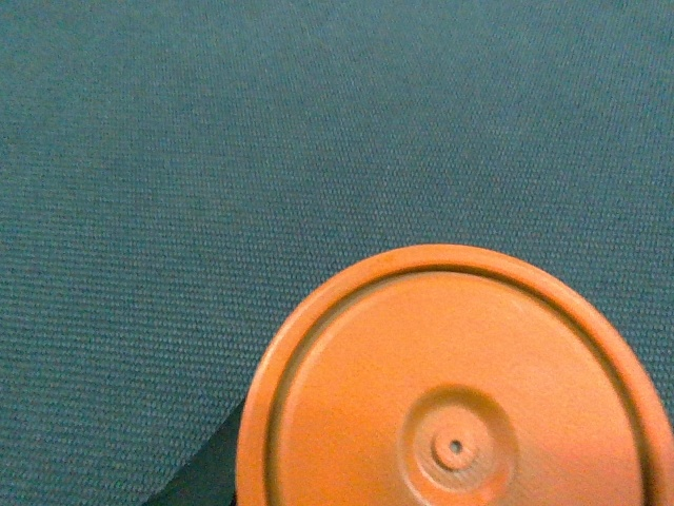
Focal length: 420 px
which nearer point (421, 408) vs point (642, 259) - point (421, 408)
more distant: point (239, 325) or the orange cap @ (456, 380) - point (239, 325)
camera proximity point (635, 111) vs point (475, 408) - point (475, 408)
